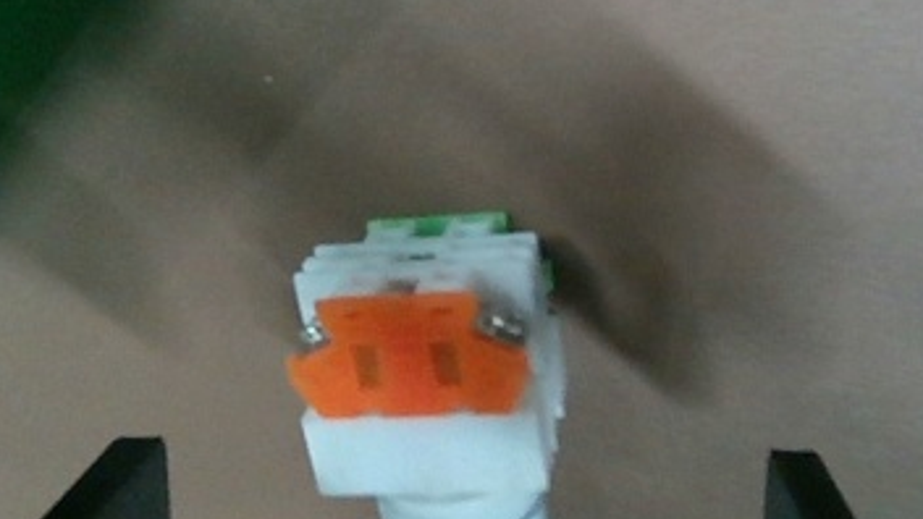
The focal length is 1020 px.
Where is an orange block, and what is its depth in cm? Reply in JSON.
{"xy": [410, 349], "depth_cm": 14.6}
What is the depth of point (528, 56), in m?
0.158
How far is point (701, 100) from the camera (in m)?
0.156
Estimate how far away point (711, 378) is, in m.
0.172
